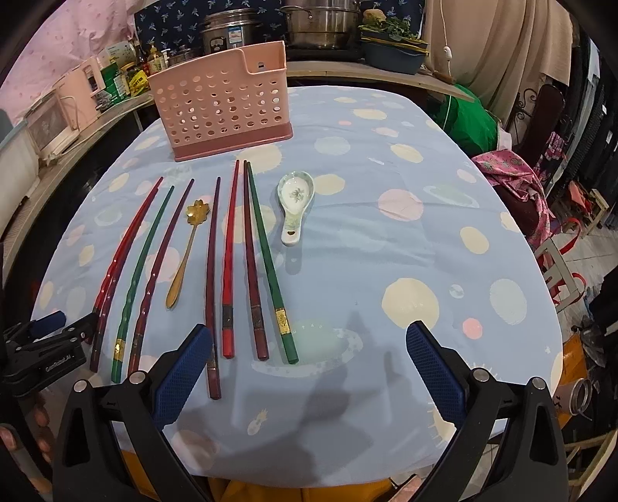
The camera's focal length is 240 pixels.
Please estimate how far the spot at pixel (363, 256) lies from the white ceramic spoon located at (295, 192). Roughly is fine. 98 millimeters
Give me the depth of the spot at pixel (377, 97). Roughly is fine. 447 millimeters
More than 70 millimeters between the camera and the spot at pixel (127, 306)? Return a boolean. true
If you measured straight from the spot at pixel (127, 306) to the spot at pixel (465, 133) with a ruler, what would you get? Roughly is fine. 1052 millimeters
